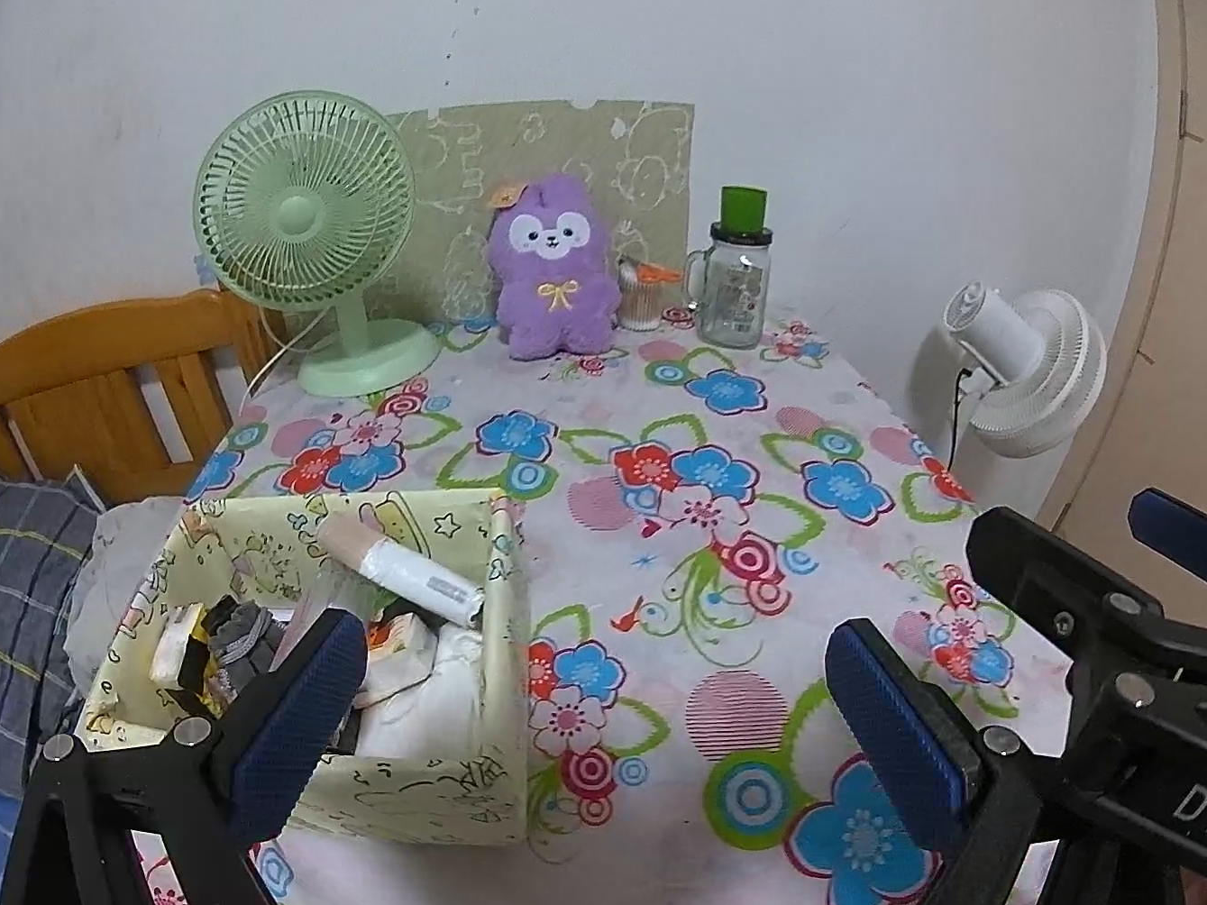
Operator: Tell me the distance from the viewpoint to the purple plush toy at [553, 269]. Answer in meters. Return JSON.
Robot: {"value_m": 0.583}
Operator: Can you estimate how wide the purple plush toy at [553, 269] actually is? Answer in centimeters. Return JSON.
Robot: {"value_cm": 13.1}
